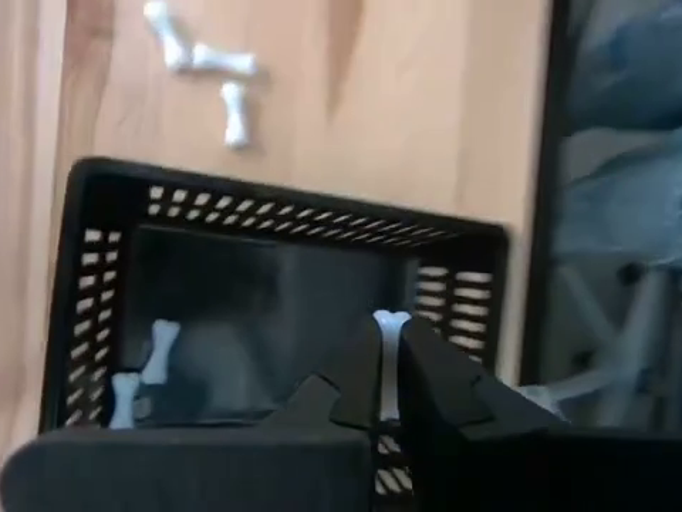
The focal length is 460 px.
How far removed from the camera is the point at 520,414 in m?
0.061

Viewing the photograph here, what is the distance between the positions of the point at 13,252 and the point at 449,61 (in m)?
0.211

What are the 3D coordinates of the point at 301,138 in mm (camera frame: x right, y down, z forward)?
(-17, -52, 205)

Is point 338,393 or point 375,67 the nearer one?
point 338,393

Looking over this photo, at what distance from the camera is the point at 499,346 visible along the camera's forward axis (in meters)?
0.189

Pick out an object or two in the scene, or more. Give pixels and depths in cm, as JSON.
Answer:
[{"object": "white bone trinket", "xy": [387, 327], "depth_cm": 9.6}]

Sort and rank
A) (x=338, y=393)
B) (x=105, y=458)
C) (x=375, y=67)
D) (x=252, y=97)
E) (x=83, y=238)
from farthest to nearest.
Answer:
(x=375, y=67) > (x=252, y=97) > (x=83, y=238) > (x=338, y=393) > (x=105, y=458)

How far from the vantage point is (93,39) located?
172mm

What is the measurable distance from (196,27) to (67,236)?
109 mm

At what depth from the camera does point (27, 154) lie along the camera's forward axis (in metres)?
0.164

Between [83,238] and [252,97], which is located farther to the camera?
[252,97]

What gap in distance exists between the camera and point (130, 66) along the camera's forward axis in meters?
0.177

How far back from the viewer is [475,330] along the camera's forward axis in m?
0.194

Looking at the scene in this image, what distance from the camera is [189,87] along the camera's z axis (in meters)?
0.186

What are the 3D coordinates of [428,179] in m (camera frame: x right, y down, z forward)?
(0.044, -0.038, 0.233)

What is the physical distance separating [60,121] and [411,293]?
164 millimetres

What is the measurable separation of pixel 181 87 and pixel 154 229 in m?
0.058

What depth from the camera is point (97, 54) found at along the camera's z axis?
6.78 inches
